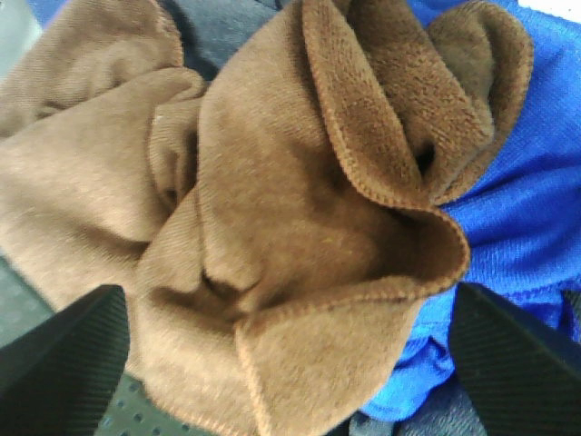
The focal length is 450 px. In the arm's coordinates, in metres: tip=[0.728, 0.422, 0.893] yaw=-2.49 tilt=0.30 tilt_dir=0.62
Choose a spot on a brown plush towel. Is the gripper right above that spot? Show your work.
Brown plush towel: at (272, 218)
Going straight down, the gripper lands at: (323, 245)
Gap right in the picture ≈ -0.020 m
Gap up in the picture ≈ 0.007 m
Picture right, in the arm's axes = (cos(yaw), sin(yaw)) = (cos(-2.49), sin(-2.49)) = (-0.795, -0.606)
Picture up, in the arm's axes = (-sin(yaw), cos(yaw)) = (0.606, -0.795)
Move = gap right × picture right + gap up × picture up = -0.020 × (-0.795, -0.606) + 0.007 × (0.606, -0.795) = (0.020, 0.007) m
Goal = tip + move = (0.728, 0.422) + (0.020, 0.007) = (0.748, 0.429) m
Distance to move = √(0.020² + 0.007²) = 0.021 m
Lined up (within 0.02 m)? 0.021 ≥ 0.02, so no
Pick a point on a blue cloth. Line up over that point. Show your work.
Blue cloth: at (526, 199)
Going straight down, the gripper lands at: (323, 245)
Gap right in the picture ≈ 0.067 m
Gap up in the picture ≈ 0.018 m
Picture right, in the arm's axes = (cos(yaw), sin(yaw)) = (cos(-2.49), sin(-2.49)) = (-0.795, -0.606)
Picture up, in the arm's axes = (-sin(yaw), cos(yaw)) = (0.606, -0.795)
Move = gap right × picture right + gap up × picture up = 0.067 × (-0.795, -0.606) + 0.018 × (0.606, -0.795) = (-0.042, -0.055) m
Goal = tip + move = (0.728, 0.422) + (-0.042, -0.055) = (0.686, 0.367) m
Distance to move = √((-0.042)² + (-0.055)²) = 0.069 m
Already lined up (within 0.02 m)? 0.069 ≥ 0.02, so no
